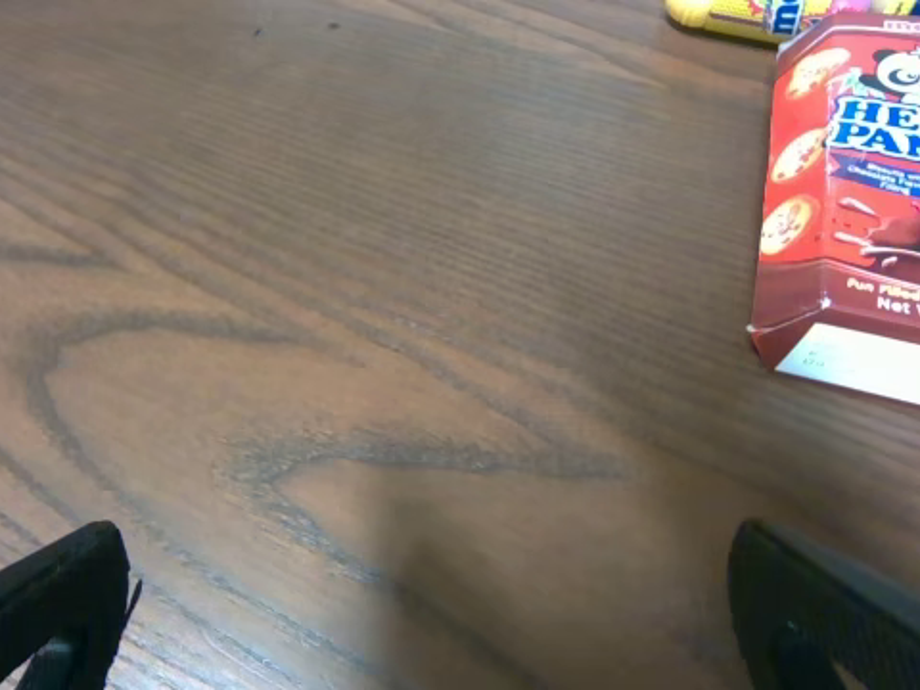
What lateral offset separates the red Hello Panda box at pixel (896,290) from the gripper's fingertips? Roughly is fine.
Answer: right: 13 centimeters
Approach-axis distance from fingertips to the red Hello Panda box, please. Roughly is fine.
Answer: 9 centimeters
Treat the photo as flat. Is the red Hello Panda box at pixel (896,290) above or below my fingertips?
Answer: above
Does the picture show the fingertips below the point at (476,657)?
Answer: no
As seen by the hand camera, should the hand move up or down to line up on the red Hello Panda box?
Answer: up
